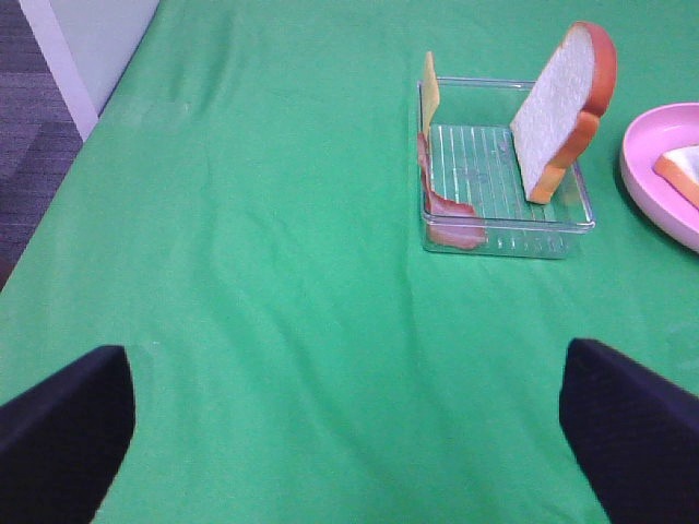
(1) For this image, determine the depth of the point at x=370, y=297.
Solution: 43.1 cm.
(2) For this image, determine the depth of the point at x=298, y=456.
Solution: 35.1 cm.
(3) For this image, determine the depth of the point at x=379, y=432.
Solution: 36.2 cm.
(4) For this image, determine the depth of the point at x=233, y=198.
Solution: 49.8 cm.
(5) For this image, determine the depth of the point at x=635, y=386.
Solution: 9.6 cm.
